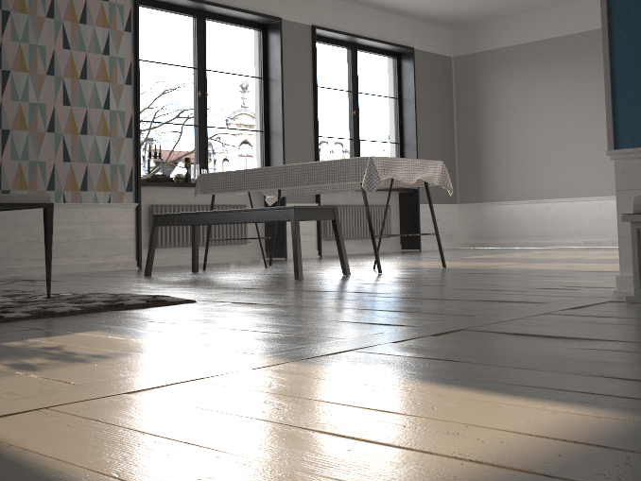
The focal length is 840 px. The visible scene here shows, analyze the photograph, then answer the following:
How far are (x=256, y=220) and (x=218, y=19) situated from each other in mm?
3926

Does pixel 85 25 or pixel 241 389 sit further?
pixel 85 25

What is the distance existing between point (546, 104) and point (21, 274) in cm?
649

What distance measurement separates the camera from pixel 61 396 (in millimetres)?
1646

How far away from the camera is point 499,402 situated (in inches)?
56.7

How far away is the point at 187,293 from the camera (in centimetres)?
436

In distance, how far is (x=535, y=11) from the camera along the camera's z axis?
1031 cm

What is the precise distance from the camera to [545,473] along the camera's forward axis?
3.34 ft

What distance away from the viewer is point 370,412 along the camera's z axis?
1399 mm

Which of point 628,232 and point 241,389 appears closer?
point 241,389

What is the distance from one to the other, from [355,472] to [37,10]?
270 inches

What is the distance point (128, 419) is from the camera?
1.43 m

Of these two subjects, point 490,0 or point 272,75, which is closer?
point 272,75

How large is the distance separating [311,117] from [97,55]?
104 inches

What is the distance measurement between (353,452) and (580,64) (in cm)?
959

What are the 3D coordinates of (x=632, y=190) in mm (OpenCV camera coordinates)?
(1281, -203, 3350)

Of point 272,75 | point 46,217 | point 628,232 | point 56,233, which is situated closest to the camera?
point 628,232

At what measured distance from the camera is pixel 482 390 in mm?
1540

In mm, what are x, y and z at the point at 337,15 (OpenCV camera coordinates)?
(202, -2643, 9666)

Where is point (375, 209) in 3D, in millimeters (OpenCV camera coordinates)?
(688, -388, 10361)

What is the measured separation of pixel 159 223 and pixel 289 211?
4.62ft

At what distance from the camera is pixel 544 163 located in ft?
33.8

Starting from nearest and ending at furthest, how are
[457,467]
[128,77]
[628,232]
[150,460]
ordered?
[457,467] → [150,460] → [628,232] → [128,77]
